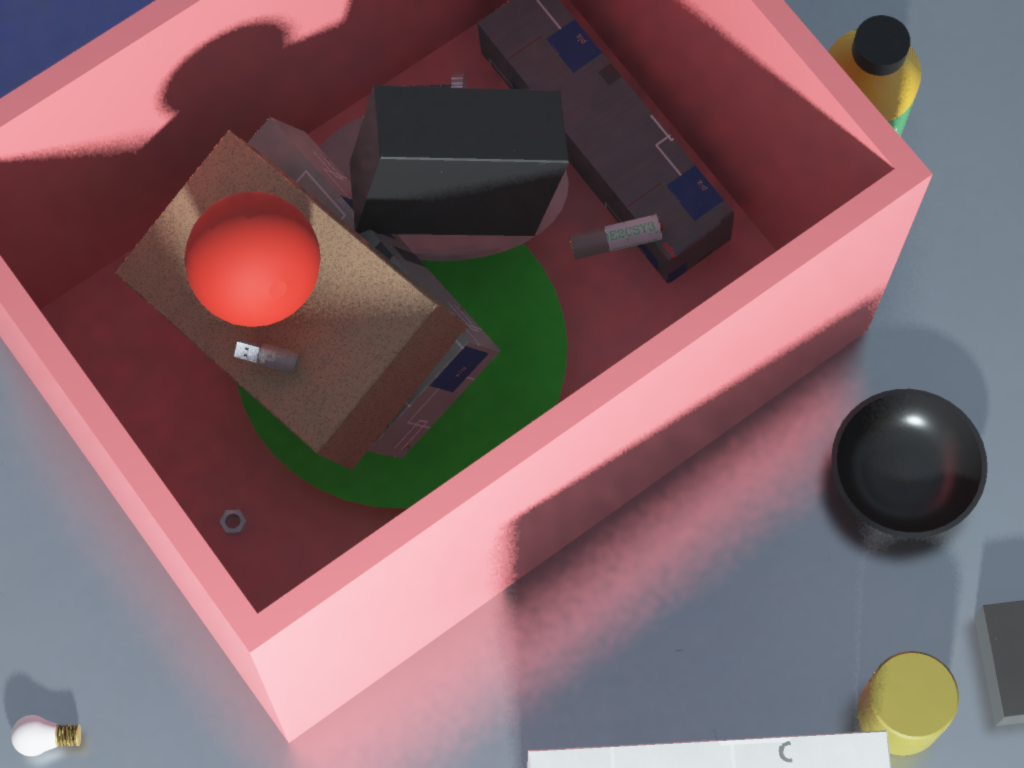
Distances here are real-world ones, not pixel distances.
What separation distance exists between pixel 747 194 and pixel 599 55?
0.116 metres

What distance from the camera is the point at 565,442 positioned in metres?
1.167

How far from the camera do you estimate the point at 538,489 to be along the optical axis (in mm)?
1210

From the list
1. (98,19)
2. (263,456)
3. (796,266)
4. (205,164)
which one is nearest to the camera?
(796,266)

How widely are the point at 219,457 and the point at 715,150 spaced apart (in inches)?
12.98

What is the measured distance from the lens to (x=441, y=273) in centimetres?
140.2

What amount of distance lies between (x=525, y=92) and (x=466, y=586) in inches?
10.15

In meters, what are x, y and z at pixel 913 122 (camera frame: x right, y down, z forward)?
(0.235, -0.153, 1.443)

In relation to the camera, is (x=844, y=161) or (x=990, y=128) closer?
(x=844, y=161)

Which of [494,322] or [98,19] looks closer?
[494,322]

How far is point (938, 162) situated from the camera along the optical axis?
56.50 inches

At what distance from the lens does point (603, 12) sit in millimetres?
1425

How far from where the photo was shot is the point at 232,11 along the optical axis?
1252 mm

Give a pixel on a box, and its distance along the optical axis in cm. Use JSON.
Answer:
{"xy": [334, 335], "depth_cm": 122.8}

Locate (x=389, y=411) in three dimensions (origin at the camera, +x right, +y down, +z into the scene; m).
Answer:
(-0.062, 0.014, 1.250)

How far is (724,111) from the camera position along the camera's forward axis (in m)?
1.350

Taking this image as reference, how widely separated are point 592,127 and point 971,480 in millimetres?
289

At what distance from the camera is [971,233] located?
1.421 meters
